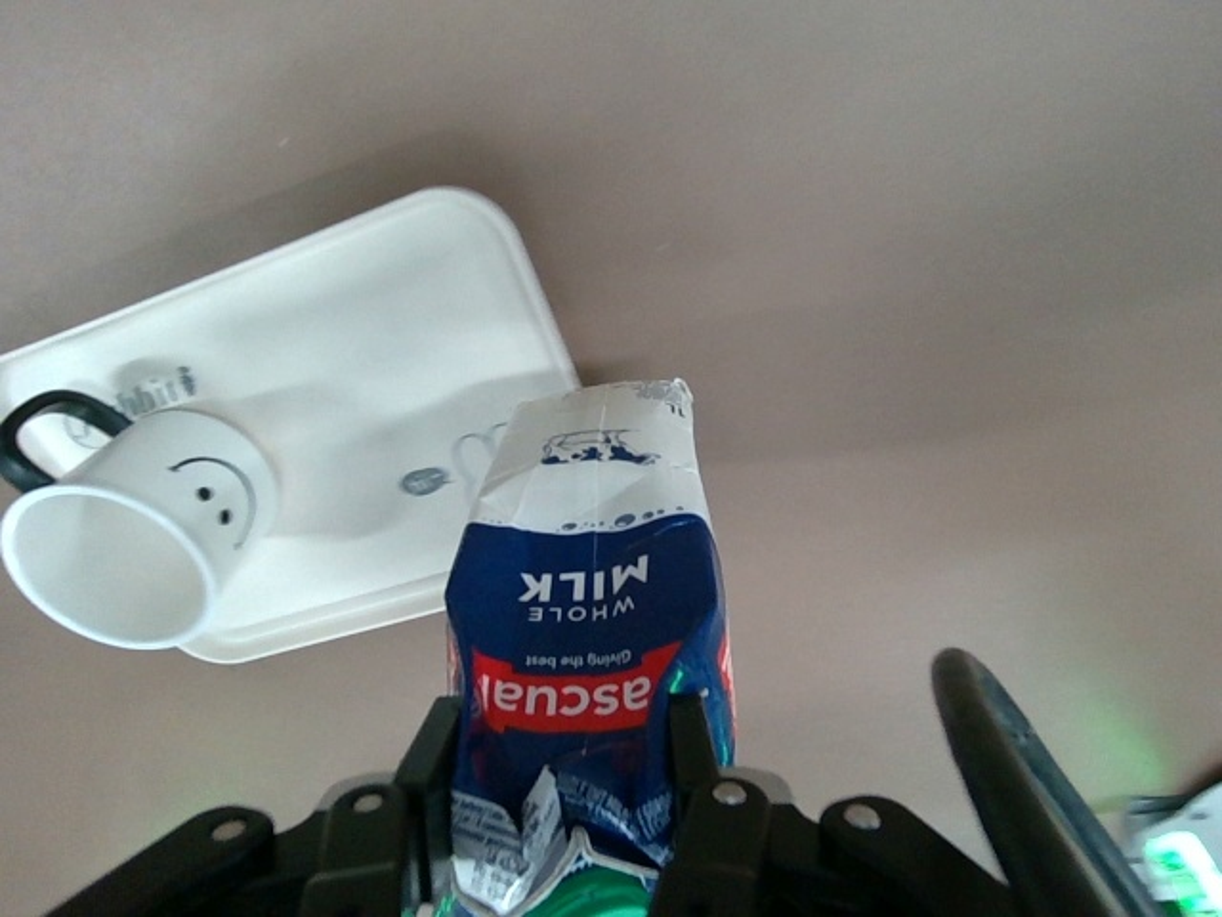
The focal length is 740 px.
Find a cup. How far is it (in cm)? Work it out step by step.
Pixel: (125, 549)
Opposite edges: (111, 645), (146, 414)
Size in pixels = sqrt((146 - 111)^2 + (645 - 414)^2) = 234 px
True size: about 11.0 cm
Distance = focal length * true size / size in pixels = 740 * 11.0 / 234 = 34.8 cm
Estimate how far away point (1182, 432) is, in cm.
38.2
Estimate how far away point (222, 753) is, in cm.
52.3
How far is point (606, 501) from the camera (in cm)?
19.5
